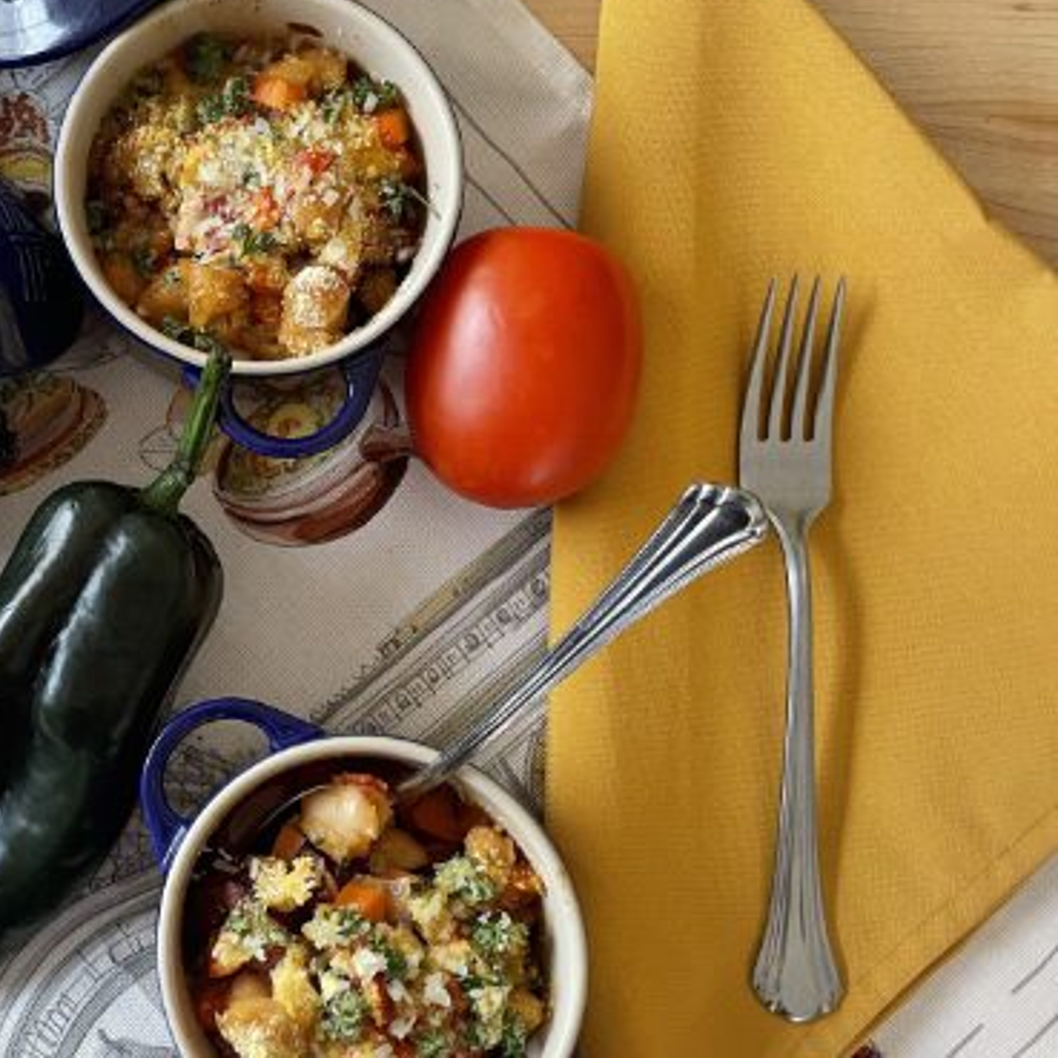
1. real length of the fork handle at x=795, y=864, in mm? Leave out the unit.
121
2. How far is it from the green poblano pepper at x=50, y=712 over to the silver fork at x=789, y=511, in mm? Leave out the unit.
192
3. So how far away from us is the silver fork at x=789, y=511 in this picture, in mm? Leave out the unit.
633
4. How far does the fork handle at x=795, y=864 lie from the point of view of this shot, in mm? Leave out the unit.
622
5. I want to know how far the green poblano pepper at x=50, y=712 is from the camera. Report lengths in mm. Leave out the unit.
627
